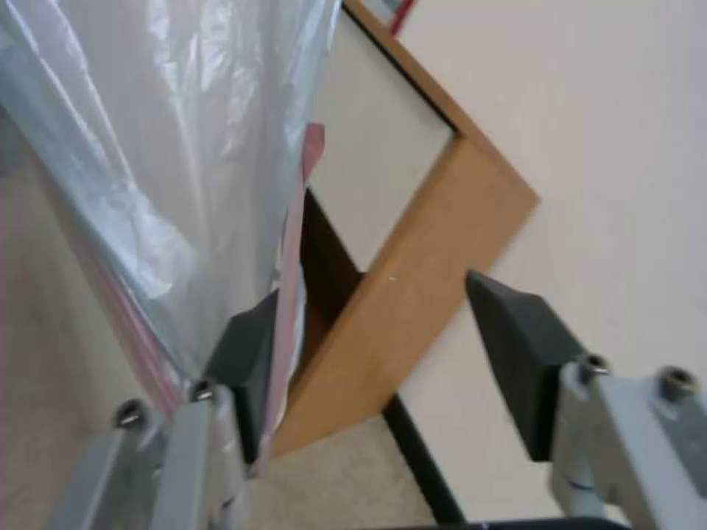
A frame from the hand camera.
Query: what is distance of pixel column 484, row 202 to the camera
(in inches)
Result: 19.0
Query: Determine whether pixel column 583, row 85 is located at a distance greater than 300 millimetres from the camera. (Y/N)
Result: Y.
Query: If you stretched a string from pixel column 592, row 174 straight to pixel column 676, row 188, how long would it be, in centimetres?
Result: 10.5
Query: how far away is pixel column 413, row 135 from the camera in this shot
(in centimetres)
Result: 39.0
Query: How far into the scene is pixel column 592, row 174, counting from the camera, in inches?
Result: 22.7
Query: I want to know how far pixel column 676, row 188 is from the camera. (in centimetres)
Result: 51.1
